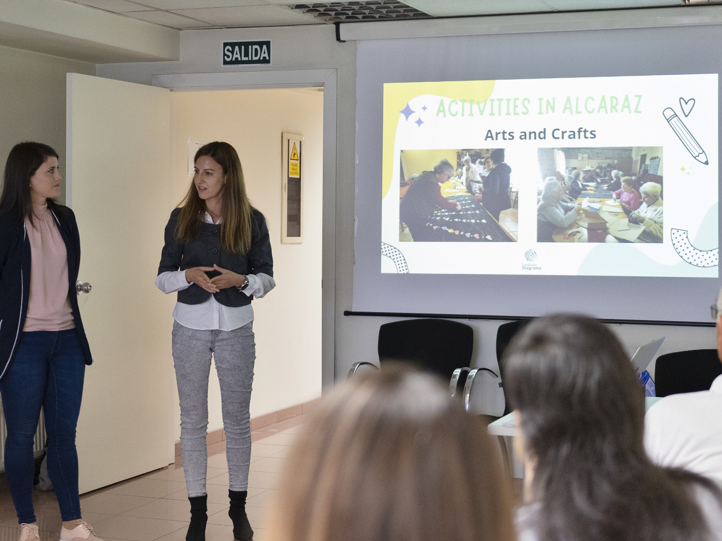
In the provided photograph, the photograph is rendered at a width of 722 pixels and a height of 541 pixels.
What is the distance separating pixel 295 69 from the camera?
4.89 metres

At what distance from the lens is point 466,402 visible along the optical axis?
3.94m

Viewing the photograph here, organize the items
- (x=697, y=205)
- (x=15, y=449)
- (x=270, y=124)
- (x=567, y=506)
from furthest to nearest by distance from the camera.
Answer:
(x=270, y=124), (x=697, y=205), (x=15, y=449), (x=567, y=506)

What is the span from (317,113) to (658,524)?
619cm

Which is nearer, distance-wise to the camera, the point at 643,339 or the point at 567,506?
the point at 567,506

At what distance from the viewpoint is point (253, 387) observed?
610cm

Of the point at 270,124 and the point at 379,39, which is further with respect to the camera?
the point at 270,124

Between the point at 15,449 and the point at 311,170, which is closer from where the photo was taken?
the point at 15,449

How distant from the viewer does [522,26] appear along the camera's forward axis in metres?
4.50

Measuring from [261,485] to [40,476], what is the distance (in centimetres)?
128

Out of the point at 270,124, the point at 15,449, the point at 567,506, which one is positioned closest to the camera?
the point at 567,506

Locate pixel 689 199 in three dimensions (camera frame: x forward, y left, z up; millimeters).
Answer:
(4363, -1746, 378)

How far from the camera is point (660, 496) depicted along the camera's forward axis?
1126 mm

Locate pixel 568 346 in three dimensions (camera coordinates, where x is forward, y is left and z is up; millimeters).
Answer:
(1187, -300, -109)

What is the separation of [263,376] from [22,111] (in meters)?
2.56

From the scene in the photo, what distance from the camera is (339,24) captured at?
187 inches

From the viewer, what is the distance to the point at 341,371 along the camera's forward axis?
4891 millimetres

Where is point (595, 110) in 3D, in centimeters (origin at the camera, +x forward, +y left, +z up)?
(449, -128, 88)

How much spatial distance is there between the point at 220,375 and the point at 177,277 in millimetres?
494

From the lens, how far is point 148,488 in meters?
4.73

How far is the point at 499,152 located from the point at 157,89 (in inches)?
82.6

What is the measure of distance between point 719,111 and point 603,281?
1070 millimetres

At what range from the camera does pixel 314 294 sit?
22.6 feet
